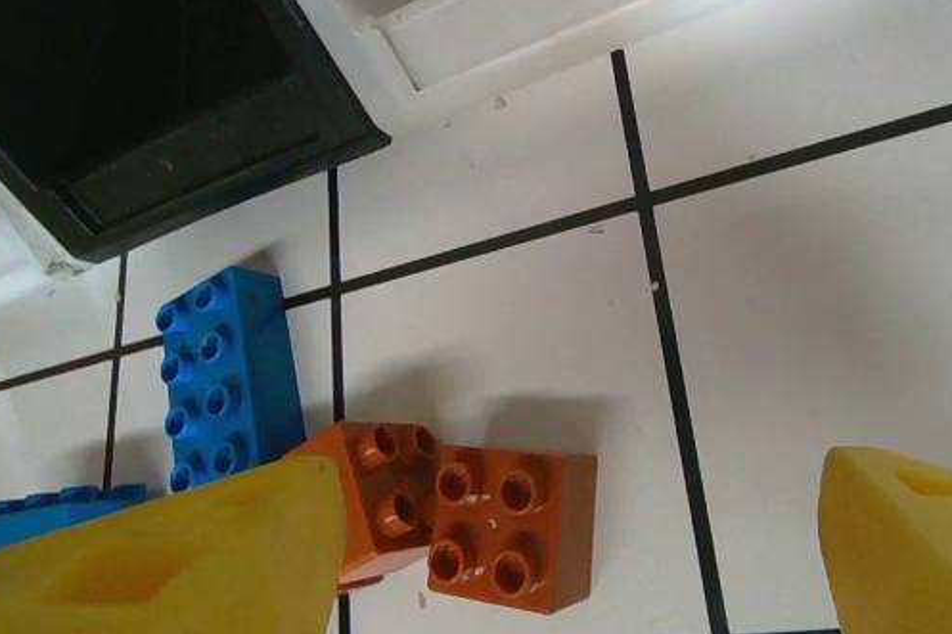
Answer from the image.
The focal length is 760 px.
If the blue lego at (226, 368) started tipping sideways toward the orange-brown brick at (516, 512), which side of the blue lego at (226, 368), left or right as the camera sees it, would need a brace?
right
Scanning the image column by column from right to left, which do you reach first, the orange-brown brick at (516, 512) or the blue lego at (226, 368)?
the orange-brown brick
